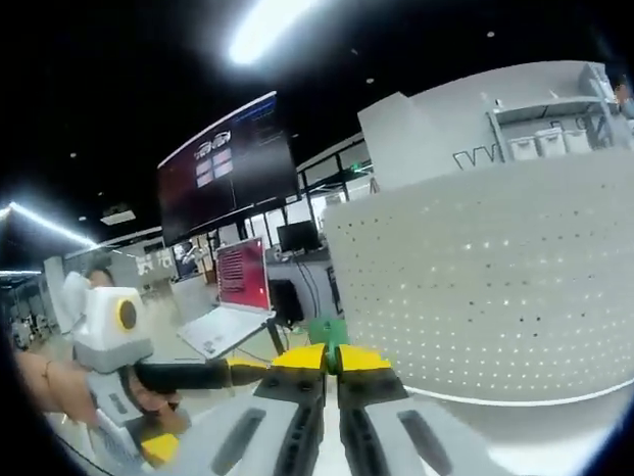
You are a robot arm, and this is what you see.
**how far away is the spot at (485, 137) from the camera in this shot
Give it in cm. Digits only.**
174

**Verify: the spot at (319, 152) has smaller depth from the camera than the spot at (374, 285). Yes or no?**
no

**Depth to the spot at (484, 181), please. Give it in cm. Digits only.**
19

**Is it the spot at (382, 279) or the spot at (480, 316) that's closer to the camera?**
spot at (480, 316)

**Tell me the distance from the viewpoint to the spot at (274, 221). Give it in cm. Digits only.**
574

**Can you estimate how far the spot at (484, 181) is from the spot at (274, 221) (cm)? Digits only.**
572

